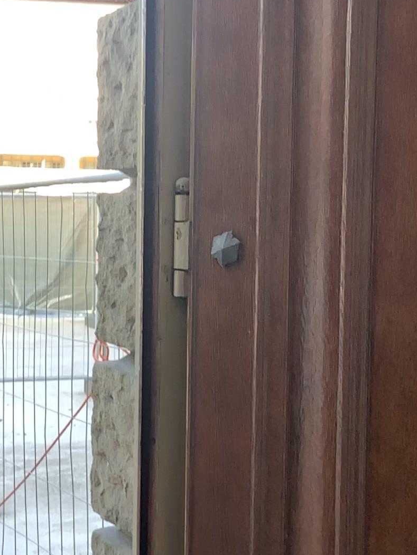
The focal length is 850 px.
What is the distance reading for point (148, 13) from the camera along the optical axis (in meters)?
1.66

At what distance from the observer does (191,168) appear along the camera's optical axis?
159cm

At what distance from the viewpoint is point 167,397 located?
166cm

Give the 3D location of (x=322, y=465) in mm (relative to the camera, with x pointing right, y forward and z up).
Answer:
(194, 1452, -319)

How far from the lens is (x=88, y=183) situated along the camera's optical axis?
2.49m

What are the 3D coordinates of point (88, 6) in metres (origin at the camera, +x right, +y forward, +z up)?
(-0.35, 2.44, 0.79)

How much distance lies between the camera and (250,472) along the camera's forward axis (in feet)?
5.09

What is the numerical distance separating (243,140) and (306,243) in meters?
0.22

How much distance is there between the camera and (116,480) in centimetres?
243

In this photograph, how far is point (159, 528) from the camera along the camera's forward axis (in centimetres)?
170

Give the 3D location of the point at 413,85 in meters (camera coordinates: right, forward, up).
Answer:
(0.33, 1.37, 0.31)

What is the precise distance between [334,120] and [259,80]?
0.17 m

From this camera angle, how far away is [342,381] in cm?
144

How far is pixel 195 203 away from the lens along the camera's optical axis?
1587 mm

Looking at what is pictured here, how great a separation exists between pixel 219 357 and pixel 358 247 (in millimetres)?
340
